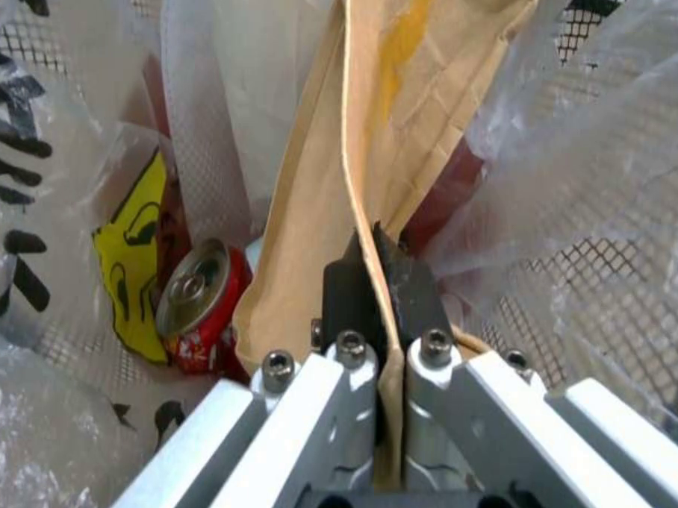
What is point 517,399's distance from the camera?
71 mm

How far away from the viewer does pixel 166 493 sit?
60 mm

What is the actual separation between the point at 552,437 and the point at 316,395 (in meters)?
0.044

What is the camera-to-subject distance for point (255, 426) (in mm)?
78

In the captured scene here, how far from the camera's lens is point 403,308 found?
0.343 feet

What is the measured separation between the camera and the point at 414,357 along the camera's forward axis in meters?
0.090

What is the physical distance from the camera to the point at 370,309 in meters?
0.110

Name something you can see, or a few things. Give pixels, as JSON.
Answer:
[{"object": "yellow wrapper", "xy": [133, 277]}, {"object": "crushed red can", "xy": [199, 300]}]

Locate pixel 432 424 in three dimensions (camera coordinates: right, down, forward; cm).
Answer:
(2.3, 3.2, 9.1)

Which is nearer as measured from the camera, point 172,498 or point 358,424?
point 172,498

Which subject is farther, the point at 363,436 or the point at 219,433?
the point at 363,436

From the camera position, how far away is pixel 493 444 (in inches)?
2.87

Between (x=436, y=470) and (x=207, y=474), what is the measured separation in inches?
2.34

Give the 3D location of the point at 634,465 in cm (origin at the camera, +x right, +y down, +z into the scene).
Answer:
(5.1, 2.8, 6.3)

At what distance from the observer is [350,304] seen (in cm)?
11.0
